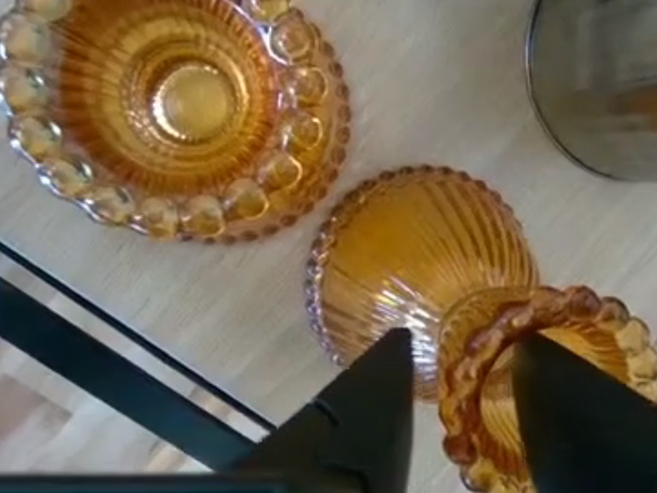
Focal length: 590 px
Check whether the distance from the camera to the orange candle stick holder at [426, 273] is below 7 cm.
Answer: No
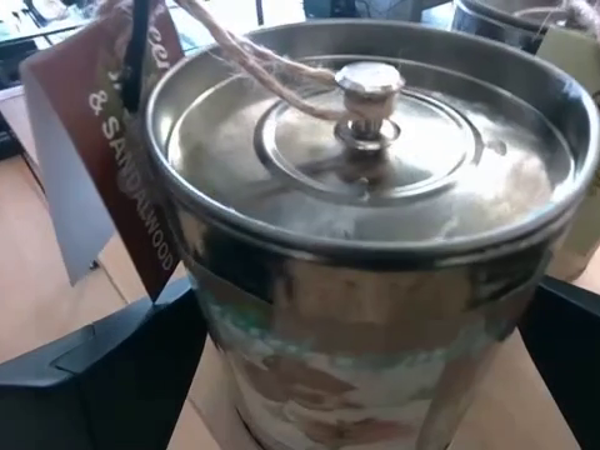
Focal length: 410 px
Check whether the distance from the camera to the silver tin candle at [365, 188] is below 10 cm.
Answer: Yes
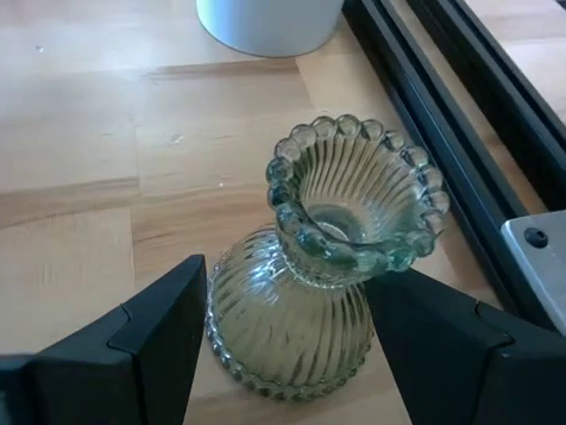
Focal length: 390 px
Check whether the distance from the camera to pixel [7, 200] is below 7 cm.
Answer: No
